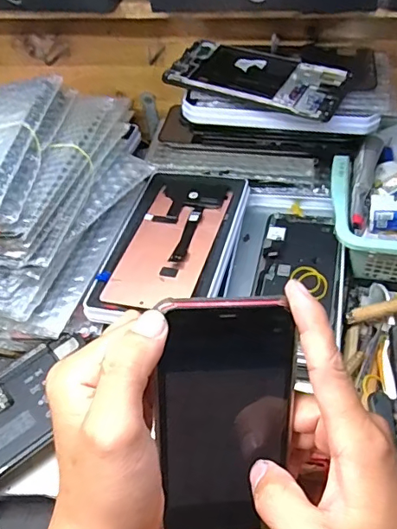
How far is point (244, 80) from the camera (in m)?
0.424
